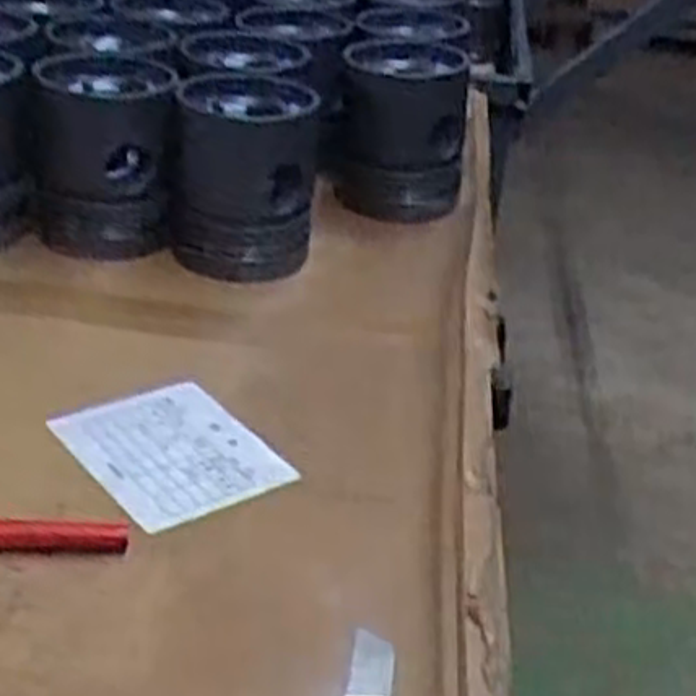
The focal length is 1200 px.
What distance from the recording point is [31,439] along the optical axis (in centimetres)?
61.6

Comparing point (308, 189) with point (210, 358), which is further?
point (308, 189)

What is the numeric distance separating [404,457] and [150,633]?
0.564 ft

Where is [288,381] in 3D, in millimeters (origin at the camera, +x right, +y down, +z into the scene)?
(-34, 19, 680)

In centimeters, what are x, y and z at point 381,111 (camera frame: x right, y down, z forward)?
(2.9, -20.6, 103.6)

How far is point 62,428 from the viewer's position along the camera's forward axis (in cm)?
62.0

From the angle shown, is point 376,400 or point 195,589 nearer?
point 195,589

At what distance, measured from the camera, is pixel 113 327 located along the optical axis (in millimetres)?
730

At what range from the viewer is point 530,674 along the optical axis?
195.3 centimetres

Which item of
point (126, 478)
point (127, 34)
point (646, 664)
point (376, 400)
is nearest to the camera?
point (126, 478)

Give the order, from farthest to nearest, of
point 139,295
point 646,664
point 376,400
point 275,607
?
point 646,664 > point 139,295 > point 376,400 > point 275,607

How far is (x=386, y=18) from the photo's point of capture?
45.52 inches

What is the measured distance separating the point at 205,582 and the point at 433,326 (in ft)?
0.815

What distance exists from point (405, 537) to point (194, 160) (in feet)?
1.181

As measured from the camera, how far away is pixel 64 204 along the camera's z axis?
2.795ft

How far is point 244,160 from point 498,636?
0.413 meters

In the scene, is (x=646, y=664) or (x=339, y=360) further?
(x=646, y=664)

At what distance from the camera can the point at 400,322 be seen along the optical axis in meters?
0.721

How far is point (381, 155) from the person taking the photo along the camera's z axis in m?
1.094

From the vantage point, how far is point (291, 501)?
580 millimetres

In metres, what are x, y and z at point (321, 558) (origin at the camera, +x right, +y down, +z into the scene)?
(-0.012, 0.096, 0.545)

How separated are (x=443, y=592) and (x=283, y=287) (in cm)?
32.6

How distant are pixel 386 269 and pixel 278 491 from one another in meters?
0.298
